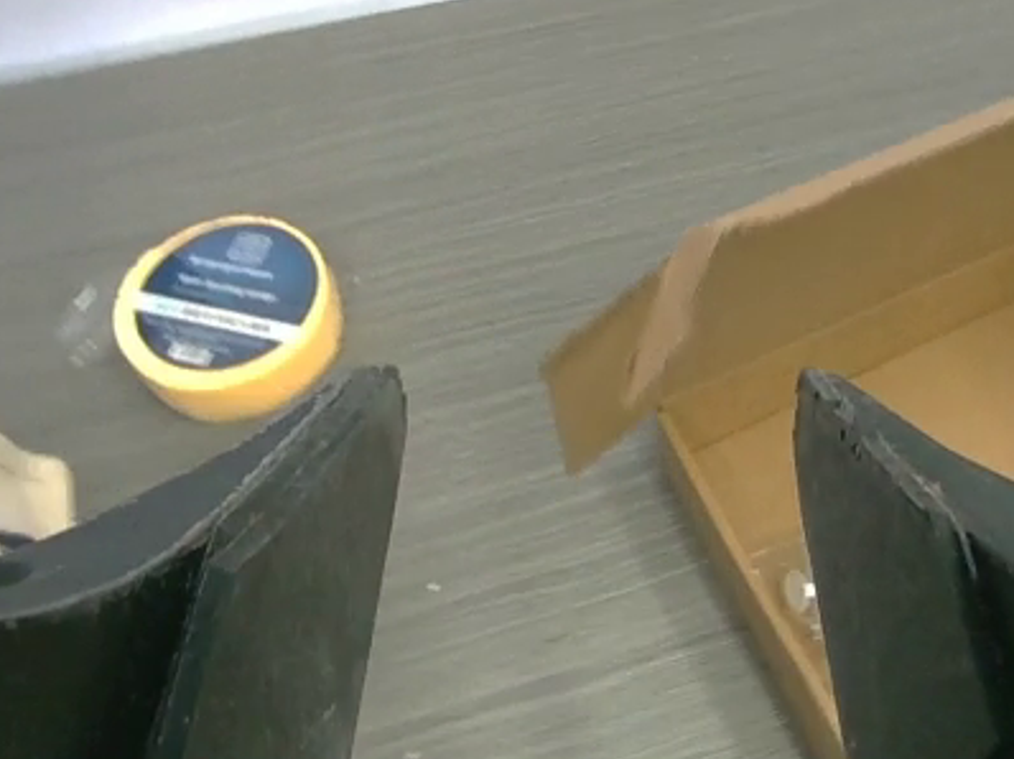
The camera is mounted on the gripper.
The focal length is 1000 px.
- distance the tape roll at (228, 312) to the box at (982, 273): 0.377m.
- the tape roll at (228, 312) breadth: 0.104m.
